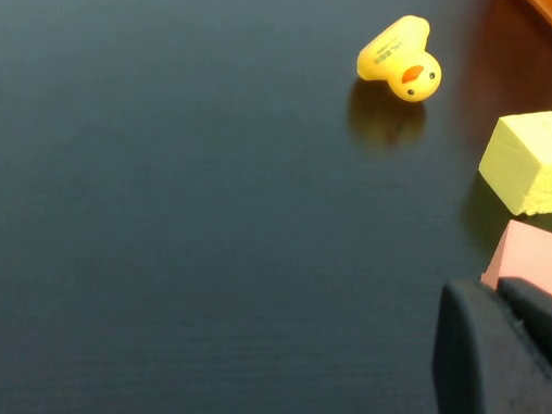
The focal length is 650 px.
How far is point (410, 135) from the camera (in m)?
0.376
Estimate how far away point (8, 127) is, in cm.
34.7
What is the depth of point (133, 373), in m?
0.245
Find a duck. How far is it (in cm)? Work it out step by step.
Position in the image: (396, 58)
Opposite edges: (390, 88), (424, 19)
Size in pixels = √((424 − 390)² + (88 − 19)²) = 77 px
Actual size ≈ 4.4 cm
Depth = focal length × actual size / size in pixels = 650 × 4.4 / 77 = 37.1 cm
